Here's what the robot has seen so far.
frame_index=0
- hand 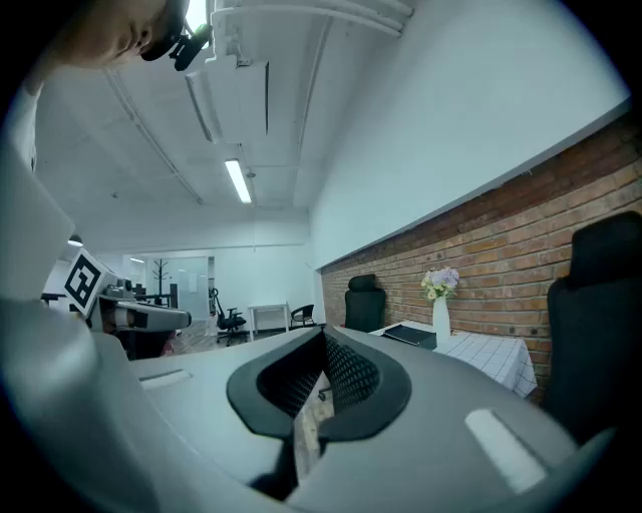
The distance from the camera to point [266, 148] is 7 ft.
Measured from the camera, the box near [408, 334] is 2 ft away.
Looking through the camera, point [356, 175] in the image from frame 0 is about 5 ft away.
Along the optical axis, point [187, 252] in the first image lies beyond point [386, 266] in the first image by 7 ft.
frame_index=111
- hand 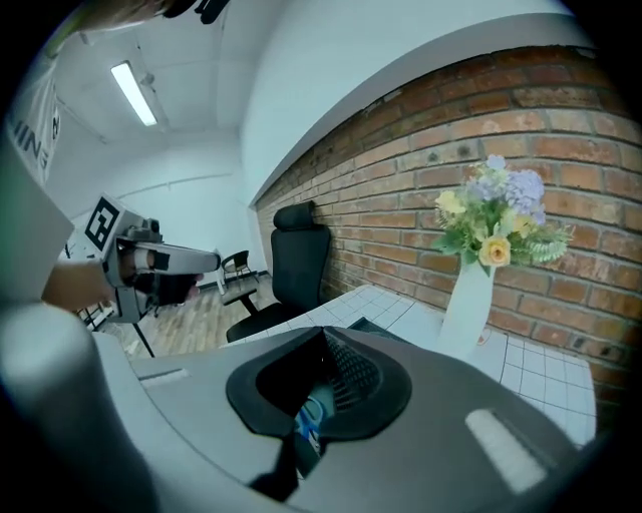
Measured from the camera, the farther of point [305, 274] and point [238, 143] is point [238, 143].
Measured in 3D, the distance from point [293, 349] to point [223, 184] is 10 ft.
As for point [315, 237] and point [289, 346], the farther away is point [315, 237].
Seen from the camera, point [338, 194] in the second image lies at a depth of 2 ft.
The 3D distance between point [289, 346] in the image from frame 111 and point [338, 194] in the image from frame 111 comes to 2 ft.
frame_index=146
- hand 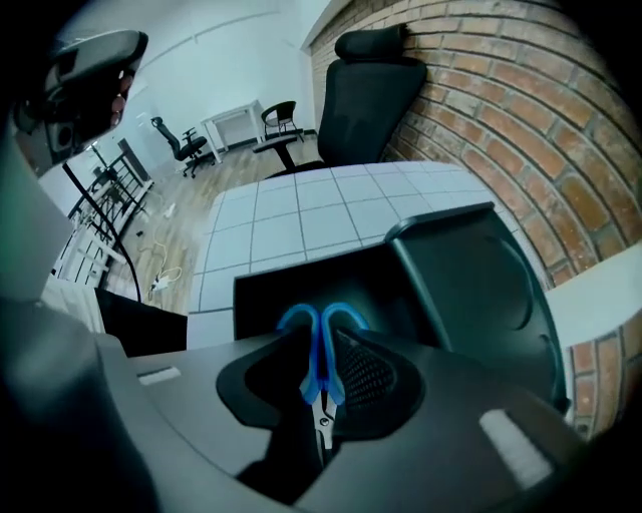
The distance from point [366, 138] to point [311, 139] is 7 ft.
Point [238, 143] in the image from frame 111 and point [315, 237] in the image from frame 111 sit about 10 ft from each other.
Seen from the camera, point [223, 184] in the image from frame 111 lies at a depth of 8 ft.
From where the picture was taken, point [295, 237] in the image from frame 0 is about 12 ft away.
